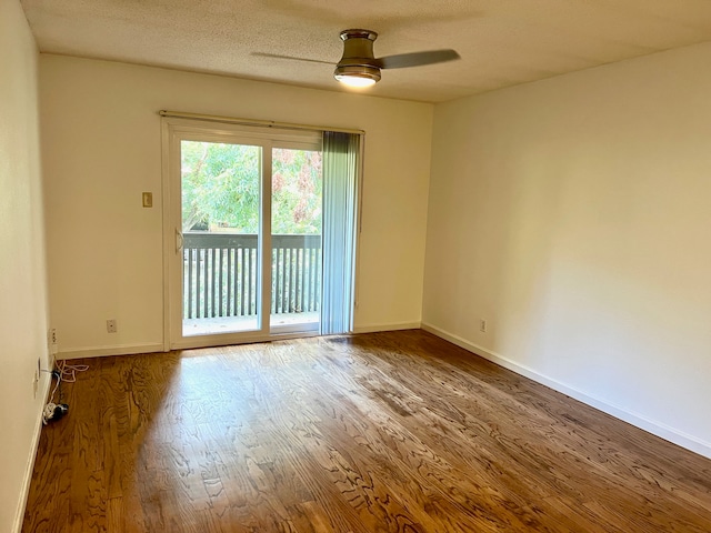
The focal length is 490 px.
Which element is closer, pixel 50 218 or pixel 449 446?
pixel 449 446

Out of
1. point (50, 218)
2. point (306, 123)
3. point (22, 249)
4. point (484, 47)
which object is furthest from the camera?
point (306, 123)

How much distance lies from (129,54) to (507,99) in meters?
2.99

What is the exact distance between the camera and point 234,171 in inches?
169

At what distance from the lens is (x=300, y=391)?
11.4 ft

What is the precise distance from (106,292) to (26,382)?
1.75 meters

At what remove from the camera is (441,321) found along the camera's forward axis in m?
5.03

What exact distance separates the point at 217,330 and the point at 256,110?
6.60ft

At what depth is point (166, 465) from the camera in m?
2.47

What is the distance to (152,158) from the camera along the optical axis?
3.96m

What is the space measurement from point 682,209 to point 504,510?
6.65 ft

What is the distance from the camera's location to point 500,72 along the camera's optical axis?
362 centimetres

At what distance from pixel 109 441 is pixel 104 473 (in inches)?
13.2

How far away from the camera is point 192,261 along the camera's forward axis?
14.0 ft

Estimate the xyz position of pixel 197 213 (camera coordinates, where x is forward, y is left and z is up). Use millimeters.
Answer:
(4203, 1371, 457)

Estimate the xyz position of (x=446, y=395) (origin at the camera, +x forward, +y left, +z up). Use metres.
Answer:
(3.53, -0.66, -0.94)

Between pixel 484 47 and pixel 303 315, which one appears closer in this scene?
pixel 484 47

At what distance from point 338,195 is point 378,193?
494 millimetres

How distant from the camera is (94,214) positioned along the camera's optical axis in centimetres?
384

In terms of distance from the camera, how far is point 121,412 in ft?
9.95

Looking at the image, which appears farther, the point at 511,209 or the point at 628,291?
the point at 511,209

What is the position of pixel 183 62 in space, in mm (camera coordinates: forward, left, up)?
(3701, 1308, 1554)

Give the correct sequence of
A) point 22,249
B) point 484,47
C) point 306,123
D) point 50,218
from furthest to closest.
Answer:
1. point 306,123
2. point 50,218
3. point 484,47
4. point 22,249
